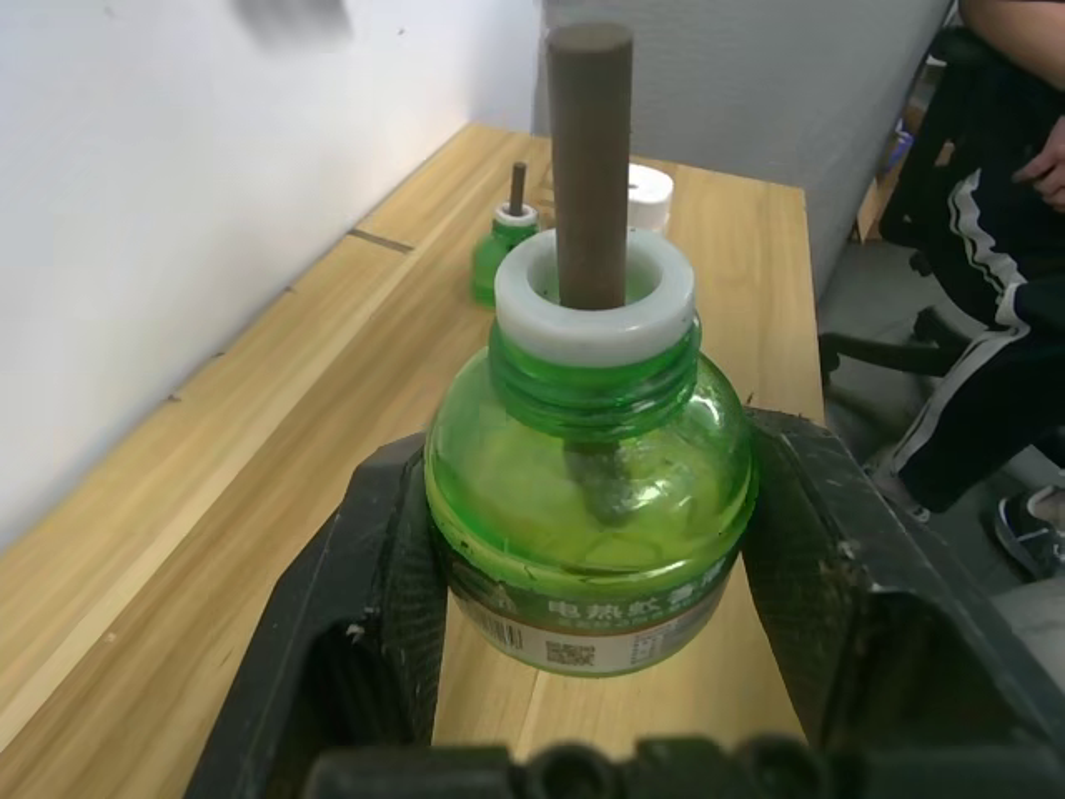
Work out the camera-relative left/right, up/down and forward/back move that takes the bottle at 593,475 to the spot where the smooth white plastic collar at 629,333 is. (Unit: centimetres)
0.3cm to the right, 1.4cm up and 0.7cm back
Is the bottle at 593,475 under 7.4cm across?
yes
